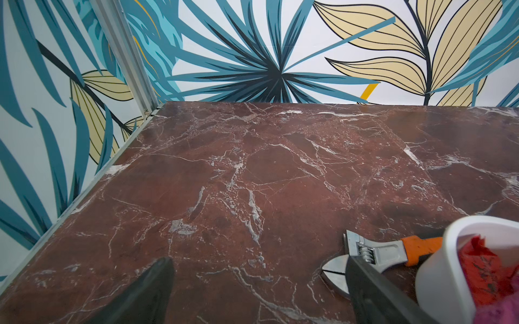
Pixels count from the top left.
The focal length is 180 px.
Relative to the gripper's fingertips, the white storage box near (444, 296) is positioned 12.2 cm to the right, 4.0 cm down and 0.7 cm forward.
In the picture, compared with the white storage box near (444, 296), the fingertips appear higher.
